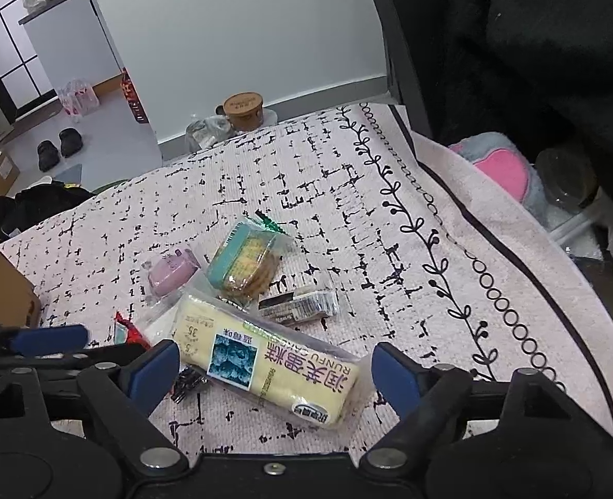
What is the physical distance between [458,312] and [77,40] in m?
2.59

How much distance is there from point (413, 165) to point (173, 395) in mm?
293

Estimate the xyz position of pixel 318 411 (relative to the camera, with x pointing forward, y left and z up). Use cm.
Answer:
(19.5, -0.8, -8.6)

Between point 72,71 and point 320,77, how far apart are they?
1.75 meters

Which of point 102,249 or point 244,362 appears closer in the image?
point 244,362

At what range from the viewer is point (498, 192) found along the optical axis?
260 mm

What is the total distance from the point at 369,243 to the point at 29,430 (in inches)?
10.42

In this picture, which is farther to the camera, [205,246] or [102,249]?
[102,249]

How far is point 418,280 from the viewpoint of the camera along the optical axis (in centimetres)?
25.5

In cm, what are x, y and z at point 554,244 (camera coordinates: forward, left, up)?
(22.7, -17.1, 0.4)

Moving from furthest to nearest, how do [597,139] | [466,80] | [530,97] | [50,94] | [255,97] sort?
[50,94]
[255,97]
[466,80]
[530,97]
[597,139]

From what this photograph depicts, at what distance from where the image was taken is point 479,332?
0.722ft

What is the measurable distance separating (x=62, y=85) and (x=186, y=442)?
255.3 cm

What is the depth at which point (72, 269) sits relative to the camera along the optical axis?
14.18 inches

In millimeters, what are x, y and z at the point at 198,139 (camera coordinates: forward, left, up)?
(1193, 347, 358)

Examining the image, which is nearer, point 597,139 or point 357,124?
point 597,139

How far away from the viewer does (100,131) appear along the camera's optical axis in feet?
5.68

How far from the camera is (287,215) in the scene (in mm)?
340

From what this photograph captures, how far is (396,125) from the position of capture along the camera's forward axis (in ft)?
1.30

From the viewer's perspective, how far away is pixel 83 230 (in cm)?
39.4

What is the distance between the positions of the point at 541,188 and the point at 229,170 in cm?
30.0

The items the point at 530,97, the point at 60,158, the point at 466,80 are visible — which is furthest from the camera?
the point at 60,158

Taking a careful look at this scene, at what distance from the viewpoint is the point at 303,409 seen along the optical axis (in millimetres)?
197
